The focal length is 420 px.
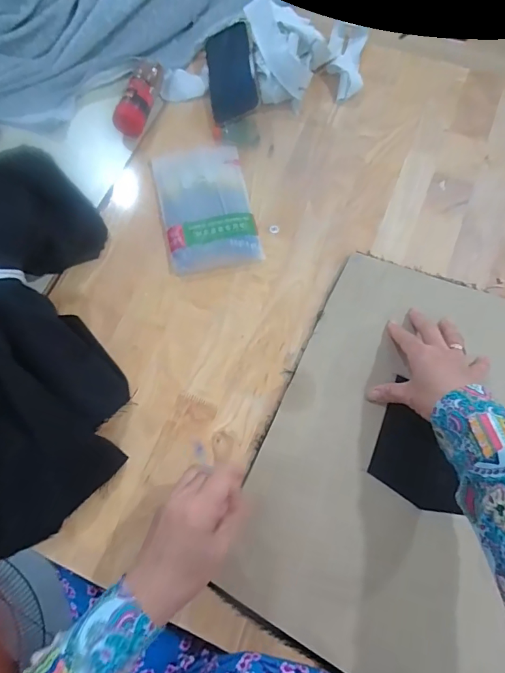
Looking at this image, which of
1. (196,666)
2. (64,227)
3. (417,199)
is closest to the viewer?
(196,666)

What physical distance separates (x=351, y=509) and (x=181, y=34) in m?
0.711

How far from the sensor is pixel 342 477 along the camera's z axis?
17.14 inches

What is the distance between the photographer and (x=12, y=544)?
40.9 cm

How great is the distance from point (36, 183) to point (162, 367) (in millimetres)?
248

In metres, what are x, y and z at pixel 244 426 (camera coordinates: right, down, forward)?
(-0.009, 0.099, 0.465)

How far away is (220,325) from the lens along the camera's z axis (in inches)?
19.85

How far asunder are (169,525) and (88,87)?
0.603 m

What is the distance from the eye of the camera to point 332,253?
20.89 inches

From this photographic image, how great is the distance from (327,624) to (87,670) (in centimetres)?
21.2

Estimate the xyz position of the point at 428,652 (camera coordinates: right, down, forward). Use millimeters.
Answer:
(157, 281, 374)

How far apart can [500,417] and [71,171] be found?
1.893ft

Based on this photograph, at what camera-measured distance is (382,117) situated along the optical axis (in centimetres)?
59.3

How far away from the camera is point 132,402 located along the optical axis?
0.475 meters

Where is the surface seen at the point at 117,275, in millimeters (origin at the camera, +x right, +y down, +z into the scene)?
(-170, -77, 529)

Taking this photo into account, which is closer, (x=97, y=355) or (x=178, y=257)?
(x=97, y=355)

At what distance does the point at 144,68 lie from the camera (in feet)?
1.962

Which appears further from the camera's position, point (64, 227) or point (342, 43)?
point (342, 43)

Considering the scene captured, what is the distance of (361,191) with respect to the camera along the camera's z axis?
560mm

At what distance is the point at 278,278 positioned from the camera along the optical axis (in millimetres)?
522

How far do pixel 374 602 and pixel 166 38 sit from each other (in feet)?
2.563

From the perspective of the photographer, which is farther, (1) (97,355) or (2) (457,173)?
(2) (457,173)

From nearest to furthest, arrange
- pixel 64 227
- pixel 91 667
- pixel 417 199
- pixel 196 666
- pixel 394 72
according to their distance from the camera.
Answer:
1. pixel 91 667
2. pixel 196 666
3. pixel 64 227
4. pixel 417 199
5. pixel 394 72
